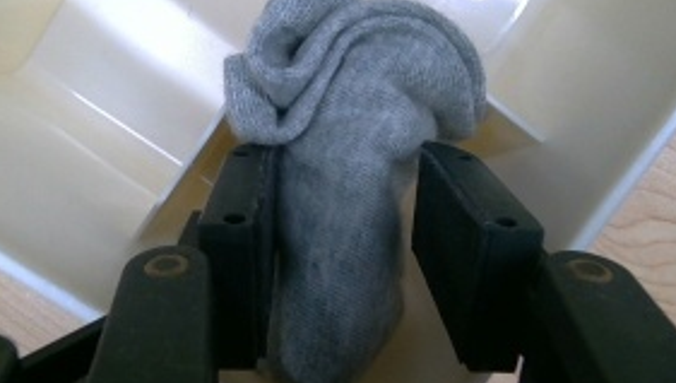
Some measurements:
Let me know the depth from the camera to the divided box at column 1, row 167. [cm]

9.6

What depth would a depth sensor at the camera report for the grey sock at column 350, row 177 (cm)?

8.4

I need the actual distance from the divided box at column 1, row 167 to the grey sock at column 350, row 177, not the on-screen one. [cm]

6.8

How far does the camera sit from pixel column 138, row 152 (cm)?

14.7

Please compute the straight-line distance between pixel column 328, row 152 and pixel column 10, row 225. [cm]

5.3

